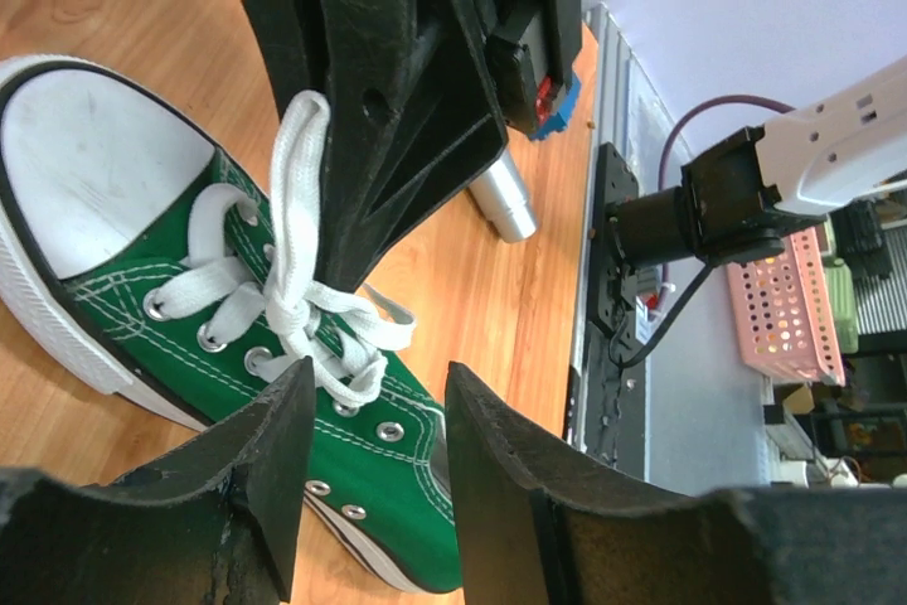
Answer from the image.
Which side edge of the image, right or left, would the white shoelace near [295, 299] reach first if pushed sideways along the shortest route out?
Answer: Left.
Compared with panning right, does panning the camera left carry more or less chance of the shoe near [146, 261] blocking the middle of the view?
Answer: More.
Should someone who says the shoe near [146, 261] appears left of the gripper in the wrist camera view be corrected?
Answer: No.
